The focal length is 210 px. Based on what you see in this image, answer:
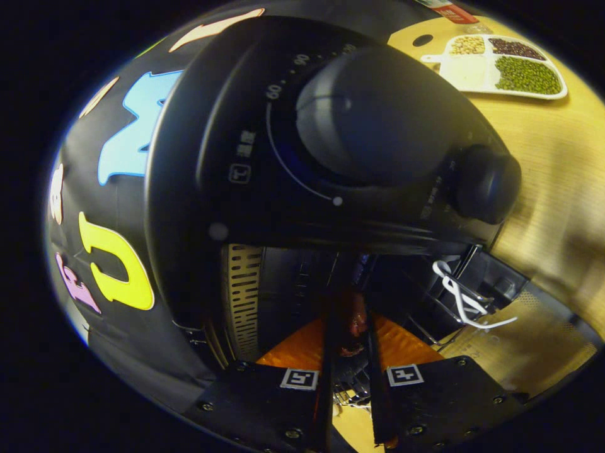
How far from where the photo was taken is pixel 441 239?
0.072 metres

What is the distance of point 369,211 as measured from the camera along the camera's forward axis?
0.054m

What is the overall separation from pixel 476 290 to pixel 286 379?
113mm

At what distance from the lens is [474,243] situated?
0.086 metres

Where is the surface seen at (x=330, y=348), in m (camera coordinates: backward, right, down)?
(-0.083, 0.011, 0.069)

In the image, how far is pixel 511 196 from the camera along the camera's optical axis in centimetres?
4.7

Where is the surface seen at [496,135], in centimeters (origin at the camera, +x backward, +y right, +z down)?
(-5.2, 8.7, -5.2)

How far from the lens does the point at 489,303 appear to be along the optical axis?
5.9 centimetres

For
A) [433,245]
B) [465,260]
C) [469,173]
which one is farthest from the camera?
[465,260]

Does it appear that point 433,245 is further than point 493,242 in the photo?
No

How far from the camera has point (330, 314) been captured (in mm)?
113

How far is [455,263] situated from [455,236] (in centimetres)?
3.4

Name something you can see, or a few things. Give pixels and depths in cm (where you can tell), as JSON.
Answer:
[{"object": "large knob", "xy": [379, 113]}, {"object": "white wire handle", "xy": [464, 302]}, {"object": "smaller knob", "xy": [486, 182], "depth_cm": 4.5}]

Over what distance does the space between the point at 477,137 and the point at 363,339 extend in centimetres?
12.4

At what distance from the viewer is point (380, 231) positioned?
0.059 meters

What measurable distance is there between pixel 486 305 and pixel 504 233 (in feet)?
0.237

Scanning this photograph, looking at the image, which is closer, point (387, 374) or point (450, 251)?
point (387, 374)

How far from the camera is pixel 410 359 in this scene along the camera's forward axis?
62 mm
